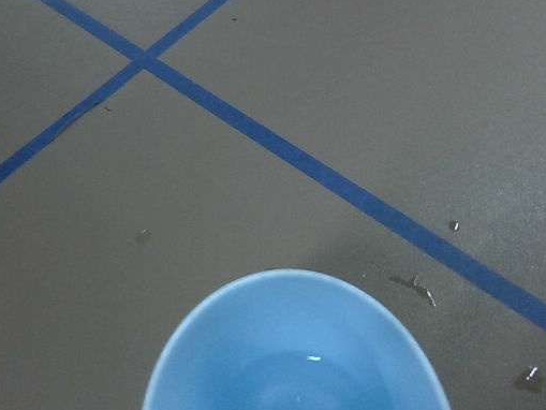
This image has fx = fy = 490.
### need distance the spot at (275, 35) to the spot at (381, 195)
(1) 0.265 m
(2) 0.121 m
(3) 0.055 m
2

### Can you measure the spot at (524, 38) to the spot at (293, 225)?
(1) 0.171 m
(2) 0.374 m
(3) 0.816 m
1

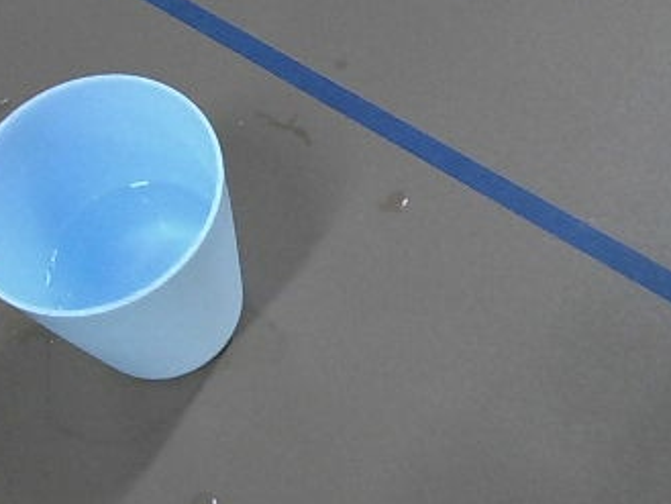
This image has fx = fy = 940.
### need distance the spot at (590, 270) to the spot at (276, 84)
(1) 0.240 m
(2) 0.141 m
2

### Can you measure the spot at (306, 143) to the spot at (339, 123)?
0.015 m

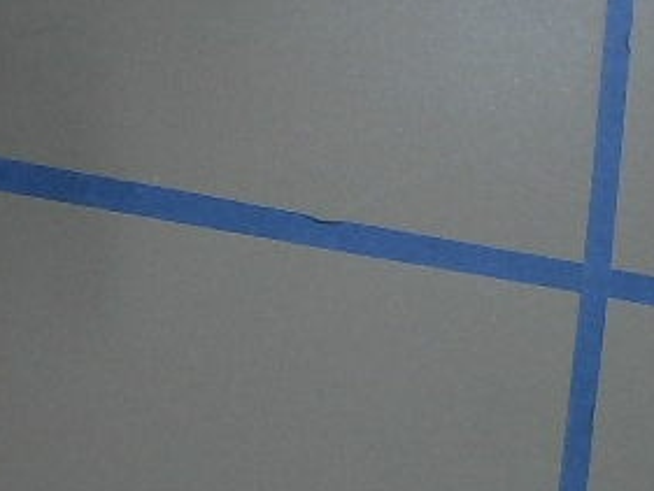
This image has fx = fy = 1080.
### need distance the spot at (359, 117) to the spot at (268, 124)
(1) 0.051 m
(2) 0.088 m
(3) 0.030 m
3

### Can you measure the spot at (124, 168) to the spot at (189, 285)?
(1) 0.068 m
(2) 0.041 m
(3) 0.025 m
2

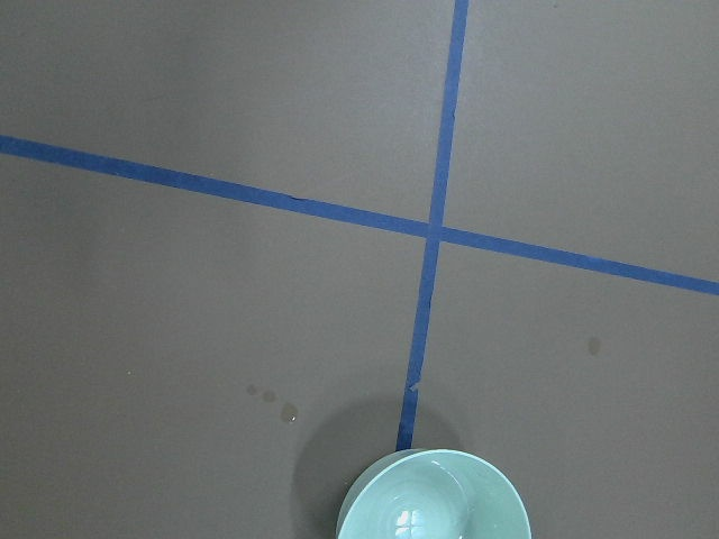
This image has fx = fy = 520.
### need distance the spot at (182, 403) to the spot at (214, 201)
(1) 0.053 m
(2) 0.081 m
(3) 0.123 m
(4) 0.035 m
3

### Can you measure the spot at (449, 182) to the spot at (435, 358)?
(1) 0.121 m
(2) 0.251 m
1

